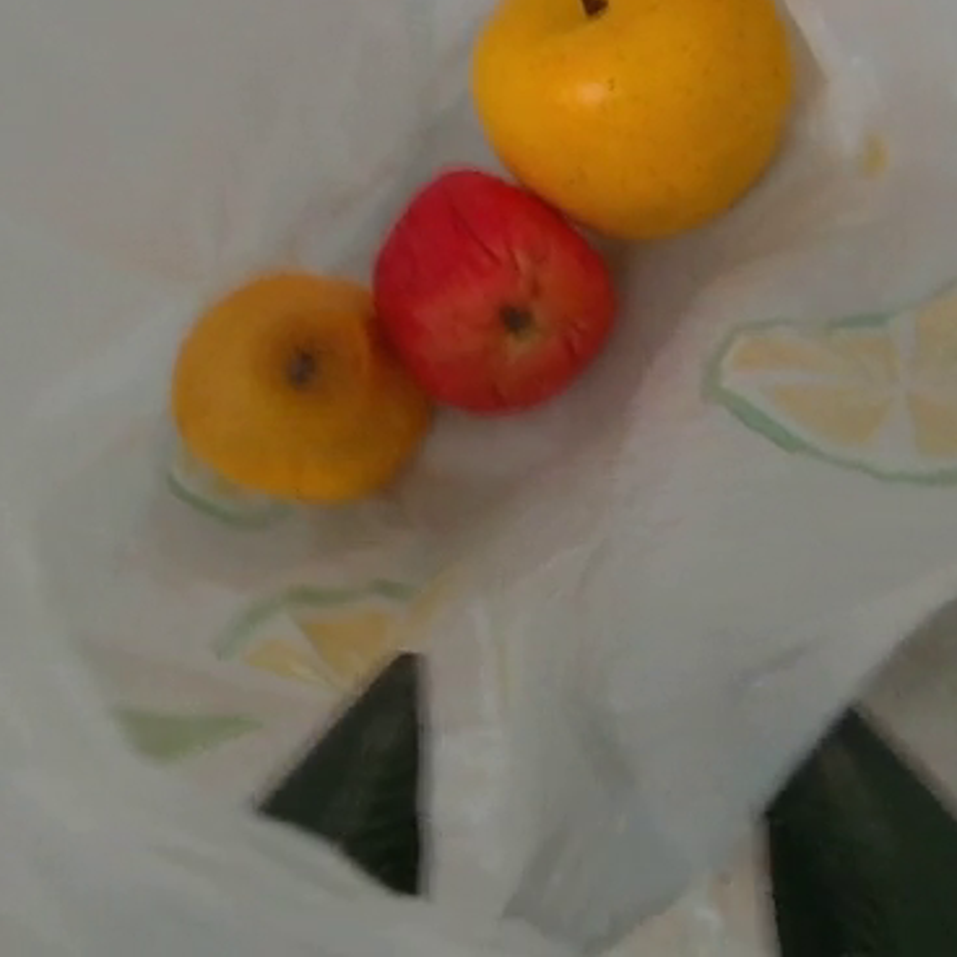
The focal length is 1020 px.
> To reach the yellow apple-shaped fruit at (633, 74) in this image, which way should the small orange at (289, 386) go vertically?
up
> If the fingertips moved straight toward the red apple and could travel 10 centimetres, would they fall short of it?
yes
> Is the small orange at (289, 386) sitting left or right of the yellow apple-shaped fruit at (633, 74) in the photo?
left
